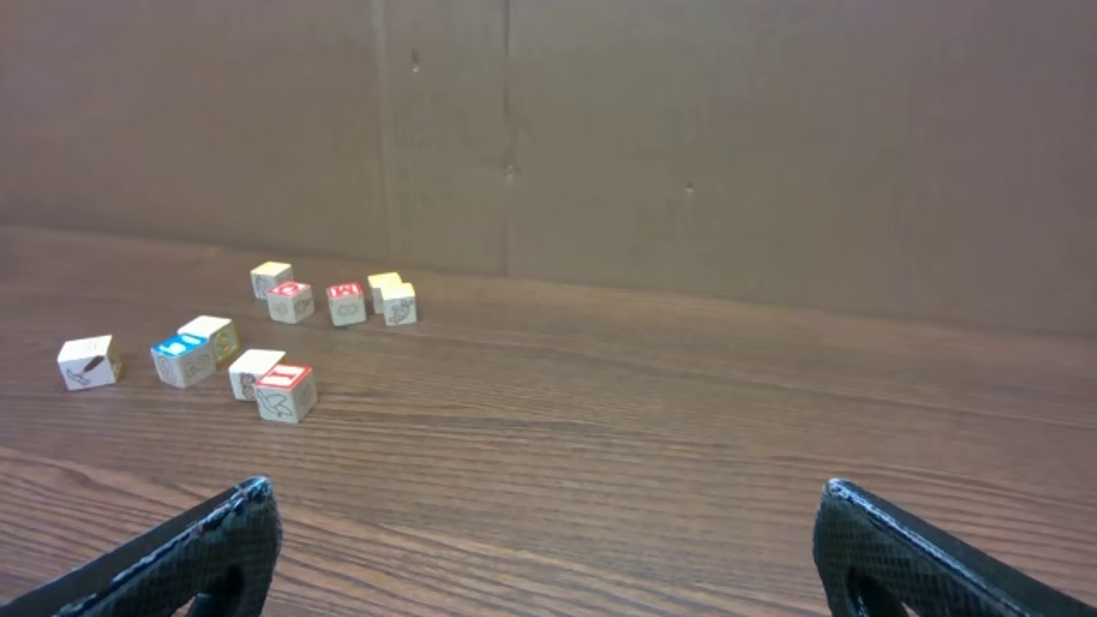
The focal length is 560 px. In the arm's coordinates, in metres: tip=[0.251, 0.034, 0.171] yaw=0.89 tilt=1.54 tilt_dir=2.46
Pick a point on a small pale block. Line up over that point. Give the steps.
Small pale block: at (257, 360)
Spot straight below the gripper: below the picture
Gap right in the picture ≈ -0.216 m
Gap up in the picture ≈ 0.287 m
Picture right, in the arm's axes = (cos(yaw), sin(yaw)) = (cos(0.89), sin(0.89)) = (0.629, 0.777)
Picture up, in the arm's axes = (-sin(yaw), cos(yaw)) = (-0.777, 0.629)
Move = gap right × picture right + gap up × picture up = -0.216 × (0.629, 0.777) + 0.287 × (-0.777, 0.629) = (-0.359, 0.013) m
Goal = tip + move = (0.251, 0.034) + (-0.359, 0.013) = (-0.108, 0.047) m
Length of the move = √((-0.359)² + 0.013²) = 0.359 m
Already lined up (within 0.02 m)? 0.359 ≥ 0.02, so no
